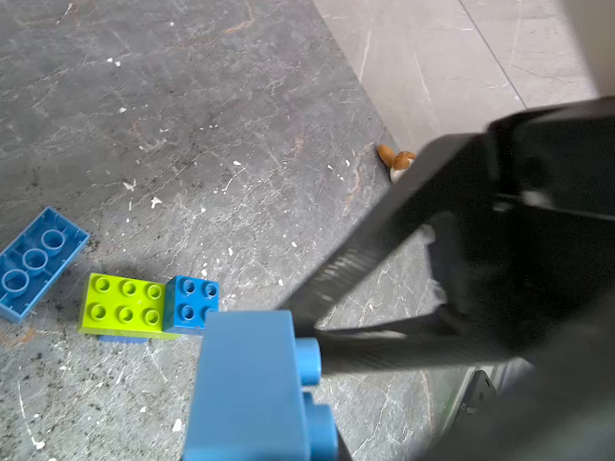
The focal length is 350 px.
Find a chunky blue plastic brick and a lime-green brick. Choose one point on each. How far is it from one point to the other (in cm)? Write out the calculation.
Chunky blue plastic brick: pixel (8, 287), depth ≈ 20.2 cm
Lime-green brick: pixel (122, 302), depth ≈ 22.0 cm
Gap in the image plane ≈ 6.0 cm
Depth gap = 22.0 - 20.2 = 1.8 cm
Total distance = sqrt(gap in the image plane^2 + depth gap^2) = sqrt(6.0^2 + 1.8^2) = 6.3 cm
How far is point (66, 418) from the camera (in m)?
0.213
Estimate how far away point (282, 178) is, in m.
0.416
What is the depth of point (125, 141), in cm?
31.0
